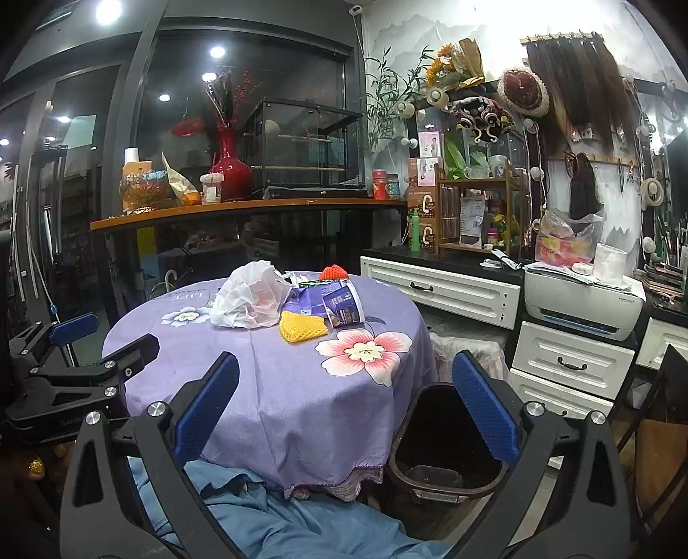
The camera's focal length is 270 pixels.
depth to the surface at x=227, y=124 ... 107cm
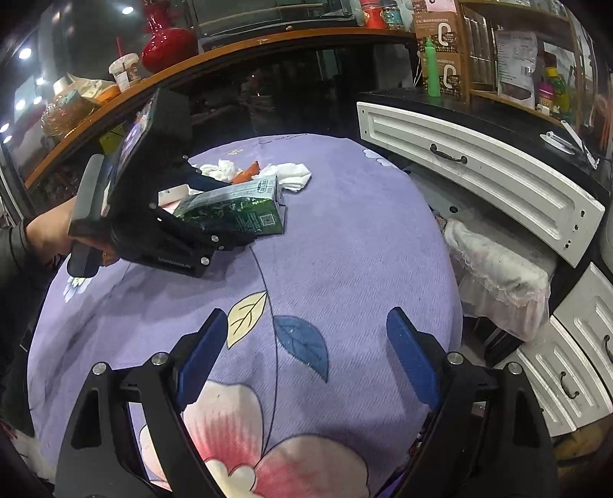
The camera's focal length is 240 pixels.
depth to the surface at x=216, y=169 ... 35cm
